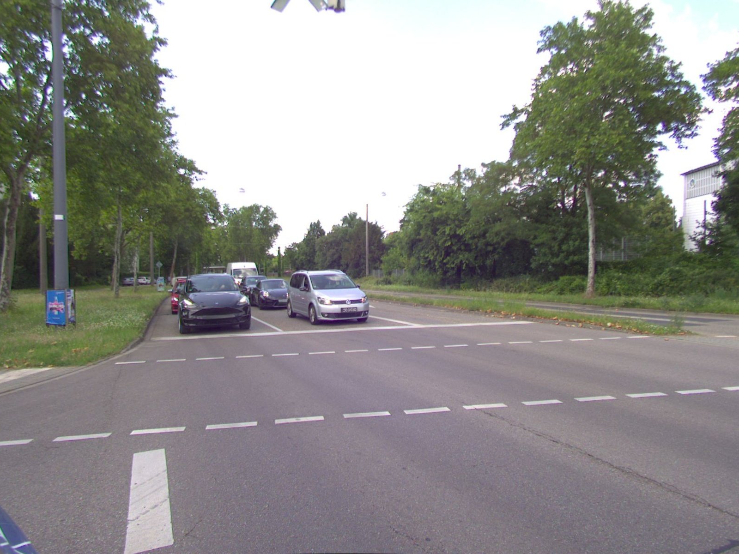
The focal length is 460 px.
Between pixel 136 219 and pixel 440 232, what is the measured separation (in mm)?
23985

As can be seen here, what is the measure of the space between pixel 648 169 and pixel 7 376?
115 ft

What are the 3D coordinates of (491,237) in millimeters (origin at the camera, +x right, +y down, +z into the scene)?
(8857, -2813, 33963)

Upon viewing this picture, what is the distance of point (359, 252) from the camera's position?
220 ft

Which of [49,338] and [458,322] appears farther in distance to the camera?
[458,322]

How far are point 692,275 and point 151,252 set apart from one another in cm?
5502

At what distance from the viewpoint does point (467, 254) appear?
3447 cm

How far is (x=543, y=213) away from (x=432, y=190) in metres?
8.54

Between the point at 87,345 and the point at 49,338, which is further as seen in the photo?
the point at 49,338

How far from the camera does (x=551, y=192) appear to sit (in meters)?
28.8

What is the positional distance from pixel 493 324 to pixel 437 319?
2.23m

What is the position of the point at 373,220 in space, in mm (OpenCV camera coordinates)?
(679, -8523, 72182)

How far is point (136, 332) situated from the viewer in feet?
37.5

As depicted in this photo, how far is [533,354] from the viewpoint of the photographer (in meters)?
8.42

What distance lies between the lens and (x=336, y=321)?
43.8 feet

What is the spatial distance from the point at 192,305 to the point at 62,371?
15.1 ft

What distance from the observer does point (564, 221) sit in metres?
29.0

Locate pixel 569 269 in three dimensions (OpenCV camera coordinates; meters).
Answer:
(12.97, -0.46, 30.49)

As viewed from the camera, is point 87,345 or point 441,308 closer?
point 87,345

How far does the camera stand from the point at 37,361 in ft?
26.5

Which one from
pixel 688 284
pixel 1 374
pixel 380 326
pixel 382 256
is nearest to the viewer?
pixel 1 374

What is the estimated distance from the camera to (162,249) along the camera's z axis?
64779 millimetres

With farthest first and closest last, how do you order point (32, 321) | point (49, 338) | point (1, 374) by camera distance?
point (32, 321)
point (49, 338)
point (1, 374)
